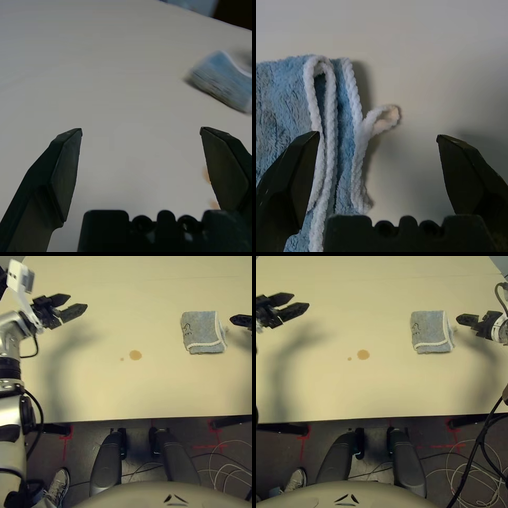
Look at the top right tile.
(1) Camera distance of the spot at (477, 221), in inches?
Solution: 2.5 inches, roughly.
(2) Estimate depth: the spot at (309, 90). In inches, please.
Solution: It's 6.1 inches away.
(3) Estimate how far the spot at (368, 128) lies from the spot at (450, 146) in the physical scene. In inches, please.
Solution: About 2.6 inches apart.
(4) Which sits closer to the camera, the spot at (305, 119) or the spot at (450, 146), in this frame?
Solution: The spot at (450, 146) is nearer the lens.
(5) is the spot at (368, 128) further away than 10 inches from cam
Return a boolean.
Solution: False
